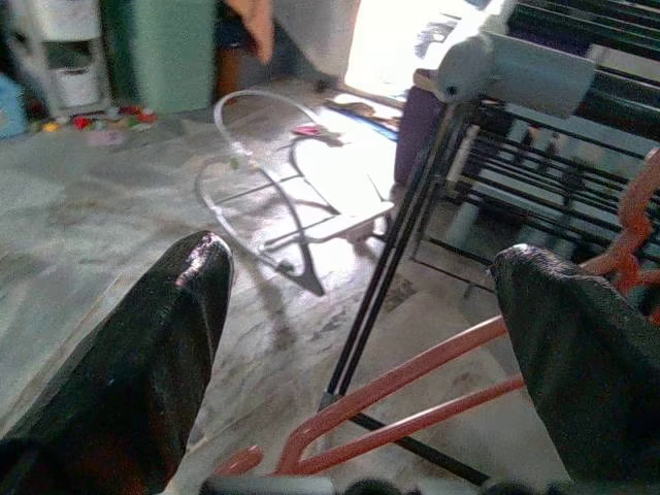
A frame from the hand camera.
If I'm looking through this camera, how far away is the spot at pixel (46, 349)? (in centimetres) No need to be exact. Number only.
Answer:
93
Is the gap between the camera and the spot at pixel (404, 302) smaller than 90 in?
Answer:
yes
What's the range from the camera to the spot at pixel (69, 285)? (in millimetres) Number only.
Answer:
1072
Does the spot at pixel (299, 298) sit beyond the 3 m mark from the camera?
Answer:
no
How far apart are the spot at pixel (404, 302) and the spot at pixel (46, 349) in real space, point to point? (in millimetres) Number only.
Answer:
921
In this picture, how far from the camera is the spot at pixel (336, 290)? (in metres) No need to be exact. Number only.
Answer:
1.25
